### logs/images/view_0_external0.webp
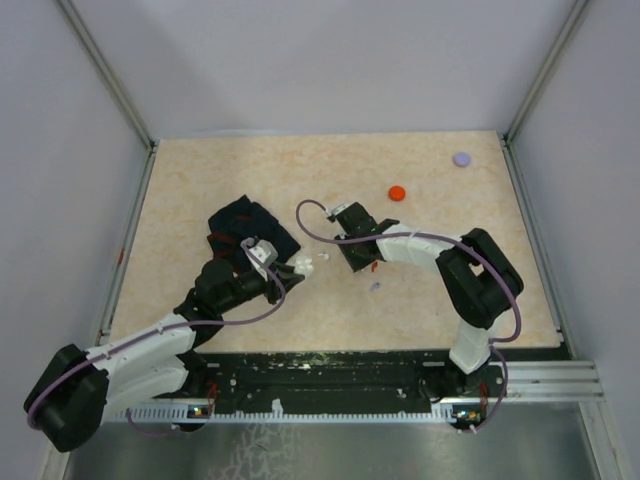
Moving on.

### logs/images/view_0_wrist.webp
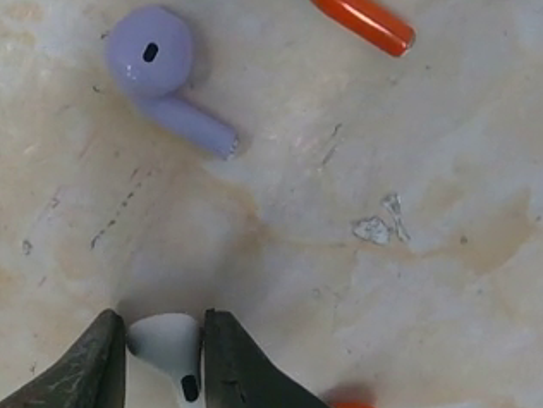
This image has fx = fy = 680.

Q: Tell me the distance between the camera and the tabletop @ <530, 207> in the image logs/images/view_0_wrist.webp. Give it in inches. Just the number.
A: 6.0
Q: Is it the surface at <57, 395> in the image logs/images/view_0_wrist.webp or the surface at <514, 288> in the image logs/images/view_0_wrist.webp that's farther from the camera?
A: surface at <514, 288> in the image logs/images/view_0_wrist.webp
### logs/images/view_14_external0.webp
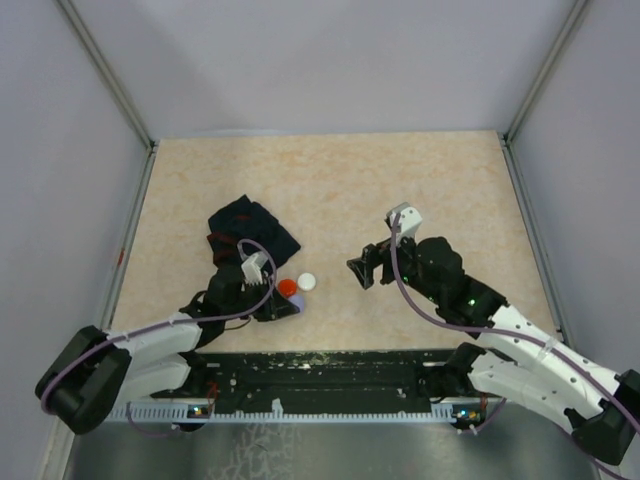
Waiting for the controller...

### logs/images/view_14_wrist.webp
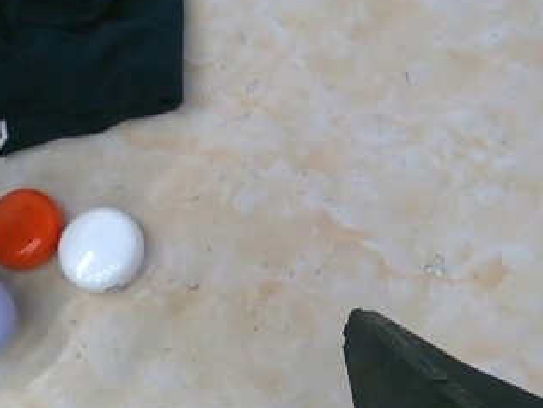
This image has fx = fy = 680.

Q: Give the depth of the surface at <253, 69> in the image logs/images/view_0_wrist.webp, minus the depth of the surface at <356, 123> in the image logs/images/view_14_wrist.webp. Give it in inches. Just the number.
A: -10.7
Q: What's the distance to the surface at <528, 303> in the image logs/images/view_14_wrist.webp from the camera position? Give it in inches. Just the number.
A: 13.8
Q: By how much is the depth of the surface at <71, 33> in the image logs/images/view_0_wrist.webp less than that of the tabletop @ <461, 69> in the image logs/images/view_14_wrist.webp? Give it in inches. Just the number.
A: 11.3
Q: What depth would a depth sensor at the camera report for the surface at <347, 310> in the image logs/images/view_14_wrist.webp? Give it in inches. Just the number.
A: 14.1
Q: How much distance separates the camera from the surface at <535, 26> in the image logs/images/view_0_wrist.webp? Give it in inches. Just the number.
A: 5.4
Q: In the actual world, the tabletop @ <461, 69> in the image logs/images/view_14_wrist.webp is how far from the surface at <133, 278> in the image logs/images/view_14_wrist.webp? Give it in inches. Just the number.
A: 8.8
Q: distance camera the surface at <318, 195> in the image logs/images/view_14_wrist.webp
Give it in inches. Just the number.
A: 15.2
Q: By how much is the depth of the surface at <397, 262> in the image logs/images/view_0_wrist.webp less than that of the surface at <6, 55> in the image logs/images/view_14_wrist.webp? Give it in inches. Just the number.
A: 9.9
